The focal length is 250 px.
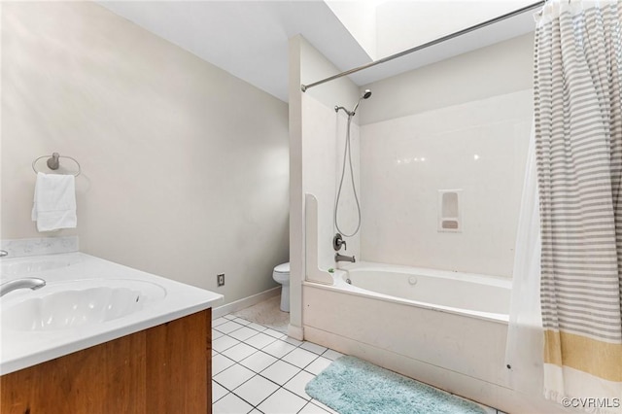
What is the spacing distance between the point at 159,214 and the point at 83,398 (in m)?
1.66

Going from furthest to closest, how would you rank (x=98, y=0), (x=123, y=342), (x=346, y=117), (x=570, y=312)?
(x=346, y=117) > (x=98, y=0) > (x=570, y=312) > (x=123, y=342)

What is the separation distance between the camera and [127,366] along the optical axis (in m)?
0.61

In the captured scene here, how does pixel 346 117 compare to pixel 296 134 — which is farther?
pixel 346 117

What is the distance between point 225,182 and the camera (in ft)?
8.15

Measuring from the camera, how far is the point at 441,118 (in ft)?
7.45

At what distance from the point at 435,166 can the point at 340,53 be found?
1.30m

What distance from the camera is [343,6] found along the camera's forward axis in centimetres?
187

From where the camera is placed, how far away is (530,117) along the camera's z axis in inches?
74.2

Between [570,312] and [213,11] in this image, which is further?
[213,11]

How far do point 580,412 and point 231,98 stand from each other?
10.3 feet

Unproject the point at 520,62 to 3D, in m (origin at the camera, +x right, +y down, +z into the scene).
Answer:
(1.61, -1.11, 1.95)

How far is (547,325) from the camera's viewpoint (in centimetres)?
102

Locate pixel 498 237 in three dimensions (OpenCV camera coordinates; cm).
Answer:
(149, 24, 201)

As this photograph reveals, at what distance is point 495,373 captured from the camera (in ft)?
4.16

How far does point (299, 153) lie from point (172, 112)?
1.12 meters

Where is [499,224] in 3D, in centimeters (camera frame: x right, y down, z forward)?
(149, 13, 200)

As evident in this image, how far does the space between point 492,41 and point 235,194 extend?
2596 millimetres

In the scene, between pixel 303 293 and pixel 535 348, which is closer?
pixel 535 348

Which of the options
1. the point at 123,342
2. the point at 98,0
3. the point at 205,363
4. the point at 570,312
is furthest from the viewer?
the point at 98,0

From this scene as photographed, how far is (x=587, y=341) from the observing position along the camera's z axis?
947 mm

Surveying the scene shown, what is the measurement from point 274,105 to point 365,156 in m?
1.28

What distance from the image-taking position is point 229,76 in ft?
8.26
